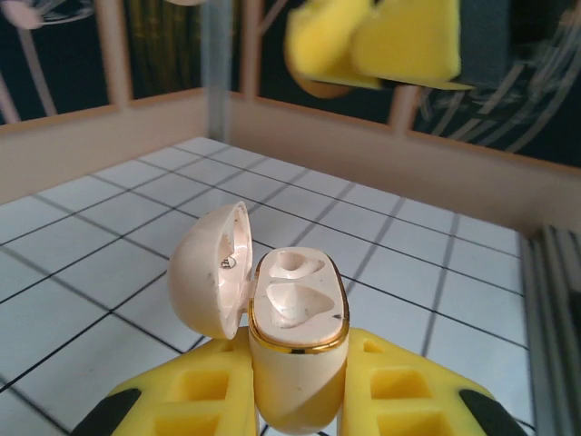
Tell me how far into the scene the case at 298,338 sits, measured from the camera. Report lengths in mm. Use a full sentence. The range from the camera to the case at 298,338 is 69 millimetres.
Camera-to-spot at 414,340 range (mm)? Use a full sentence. In this image, the depth of the spot at 414,340 is roughly 379 millimetres.
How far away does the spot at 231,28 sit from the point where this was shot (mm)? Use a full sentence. Measured from the camera, the spot at 231,28 is 783 millimetres away.
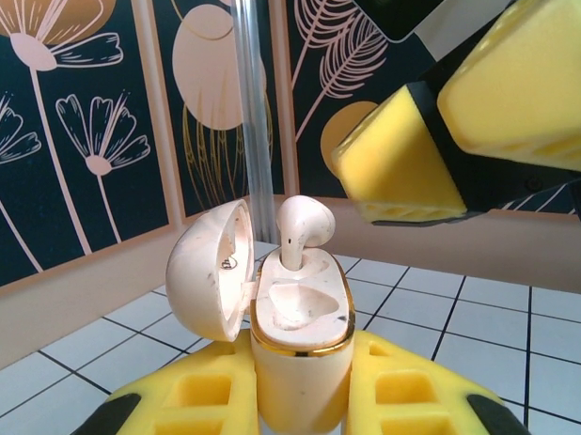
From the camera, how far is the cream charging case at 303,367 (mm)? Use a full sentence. The range from the camera to the cream charging case at 303,367 is 68 millimetres.
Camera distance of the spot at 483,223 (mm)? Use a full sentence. Looking through the camera, the spot at 483,223 is about 686 millimetres away.
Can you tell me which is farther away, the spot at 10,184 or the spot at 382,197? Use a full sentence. Of the spot at 10,184 and the spot at 382,197, the one farther from the camera is the spot at 10,184.
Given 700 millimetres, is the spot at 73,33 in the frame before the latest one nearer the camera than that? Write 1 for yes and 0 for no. 1
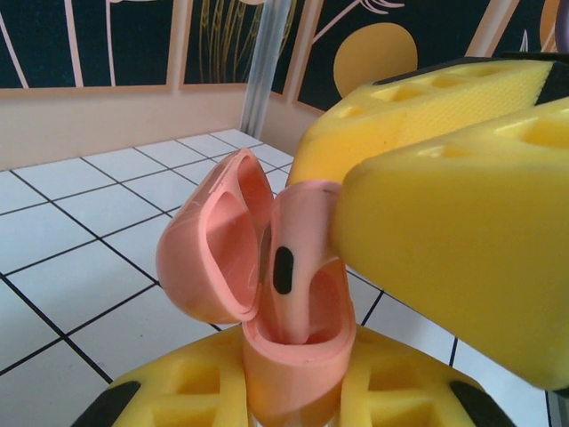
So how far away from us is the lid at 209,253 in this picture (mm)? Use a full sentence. The distance from the camera to the lid at 209,253 is 55 millimetres.
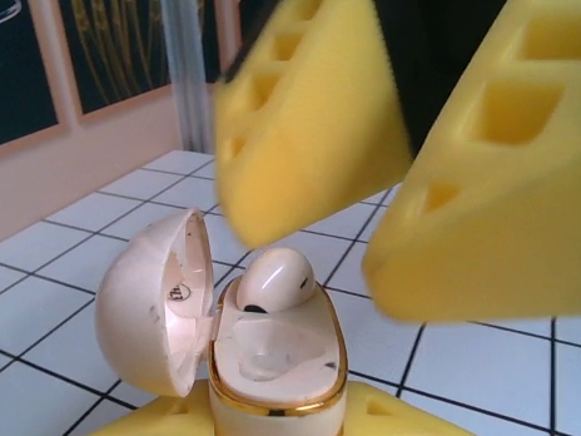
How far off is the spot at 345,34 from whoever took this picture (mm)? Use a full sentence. The spot at 345,34 has a depth from the camera of 105 millimetres.
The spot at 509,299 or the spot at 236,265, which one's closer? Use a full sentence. The nearer to the camera, of the spot at 236,265 and the spot at 509,299, is the spot at 509,299.
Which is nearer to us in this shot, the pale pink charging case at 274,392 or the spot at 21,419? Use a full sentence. Between the spot at 21,419 and the pale pink charging case at 274,392, the nearer to the camera turns out to be the pale pink charging case at 274,392.
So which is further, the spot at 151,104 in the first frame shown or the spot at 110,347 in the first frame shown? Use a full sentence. From the camera's viewpoint, the farther of the spot at 151,104 in the first frame shown and the spot at 110,347 in the first frame shown is the spot at 151,104 in the first frame shown.
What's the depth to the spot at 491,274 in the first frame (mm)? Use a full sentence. The photo places the spot at 491,274 in the first frame at a depth of 498 millimetres.
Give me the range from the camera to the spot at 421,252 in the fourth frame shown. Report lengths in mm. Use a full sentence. The distance between the lens and the spot at 421,252 in the fourth frame shown is 67 millimetres.
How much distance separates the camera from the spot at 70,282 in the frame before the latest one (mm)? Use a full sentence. Measured from the camera, the spot at 70,282 in the frame before the latest one is 348 millimetres away.
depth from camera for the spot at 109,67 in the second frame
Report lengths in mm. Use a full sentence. Along the camera's viewing axis, the spot at 109,67 in the second frame is 593 millimetres out.
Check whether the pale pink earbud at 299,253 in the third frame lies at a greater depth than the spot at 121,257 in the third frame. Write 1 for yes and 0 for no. 0
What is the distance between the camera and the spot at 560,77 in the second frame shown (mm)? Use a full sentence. Measured from the camera, the spot at 560,77 in the second frame shown is 78 millimetres away.
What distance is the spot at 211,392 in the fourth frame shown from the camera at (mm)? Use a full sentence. The z-distance from the camera to the spot at 211,392 in the fourth frame shown is 73 millimetres.
